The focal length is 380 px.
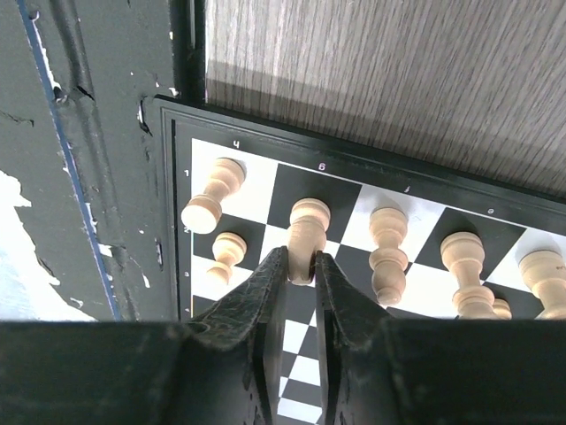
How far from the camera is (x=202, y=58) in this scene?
15.8cm

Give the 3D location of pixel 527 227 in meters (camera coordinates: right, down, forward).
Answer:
(0.101, 0.006, 0.151)

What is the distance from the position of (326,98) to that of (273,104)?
23 millimetres

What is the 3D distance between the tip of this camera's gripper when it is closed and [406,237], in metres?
0.05

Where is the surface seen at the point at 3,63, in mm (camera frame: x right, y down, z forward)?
(-119, -64, 171)

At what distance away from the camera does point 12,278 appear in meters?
0.29

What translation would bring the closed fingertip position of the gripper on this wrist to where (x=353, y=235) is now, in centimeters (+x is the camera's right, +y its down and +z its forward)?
(2.5, -0.7, 2.3)

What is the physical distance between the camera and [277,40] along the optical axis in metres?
0.15

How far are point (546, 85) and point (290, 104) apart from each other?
0.10 meters

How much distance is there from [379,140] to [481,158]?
0.04m

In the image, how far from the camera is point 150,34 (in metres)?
0.15

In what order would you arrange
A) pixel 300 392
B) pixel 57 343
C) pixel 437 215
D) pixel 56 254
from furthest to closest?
1. pixel 300 392
2. pixel 56 254
3. pixel 437 215
4. pixel 57 343

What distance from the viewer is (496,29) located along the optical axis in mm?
127

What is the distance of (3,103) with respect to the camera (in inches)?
7.27

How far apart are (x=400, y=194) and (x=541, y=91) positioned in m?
0.06

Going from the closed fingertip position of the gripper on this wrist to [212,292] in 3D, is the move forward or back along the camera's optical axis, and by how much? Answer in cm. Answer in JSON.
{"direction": "forward", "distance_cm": 7.4}

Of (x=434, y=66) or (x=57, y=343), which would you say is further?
(x=434, y=66)

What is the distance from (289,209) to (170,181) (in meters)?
0.06

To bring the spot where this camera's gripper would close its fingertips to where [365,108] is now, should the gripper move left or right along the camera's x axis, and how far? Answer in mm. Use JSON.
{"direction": "right", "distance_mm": 27}

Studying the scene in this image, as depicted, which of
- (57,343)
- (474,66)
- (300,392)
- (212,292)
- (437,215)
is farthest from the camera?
(300,392)

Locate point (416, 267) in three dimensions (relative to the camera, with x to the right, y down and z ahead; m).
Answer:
(0.064, 0.026, 0.177)

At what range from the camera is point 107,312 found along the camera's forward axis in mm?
293

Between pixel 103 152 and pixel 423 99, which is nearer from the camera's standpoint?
pixel 423 99

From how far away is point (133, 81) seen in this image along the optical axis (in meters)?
0.17

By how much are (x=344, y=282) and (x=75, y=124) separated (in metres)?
0.15

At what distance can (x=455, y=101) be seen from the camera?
0.477 ft

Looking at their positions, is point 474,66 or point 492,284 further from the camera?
point 492,284
